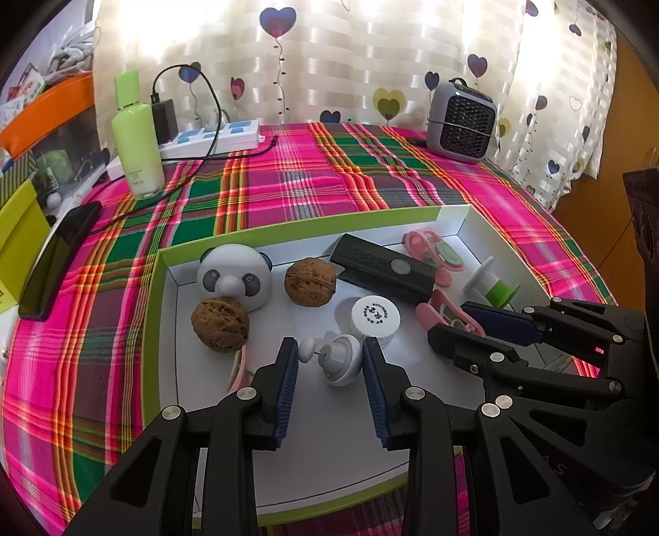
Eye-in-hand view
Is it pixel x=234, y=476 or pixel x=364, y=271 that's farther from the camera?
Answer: Pixel x=364, y=271
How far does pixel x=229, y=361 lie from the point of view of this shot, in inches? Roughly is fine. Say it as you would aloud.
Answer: Five inches
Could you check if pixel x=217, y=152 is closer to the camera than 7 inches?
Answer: No
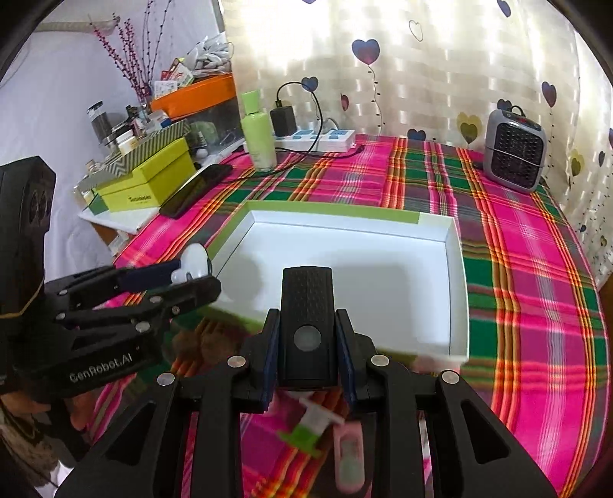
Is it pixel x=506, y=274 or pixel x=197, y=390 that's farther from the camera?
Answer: Pixel x=506, y=274
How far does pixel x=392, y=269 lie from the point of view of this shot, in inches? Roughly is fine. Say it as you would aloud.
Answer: Nine inches
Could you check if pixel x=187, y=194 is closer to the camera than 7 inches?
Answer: No
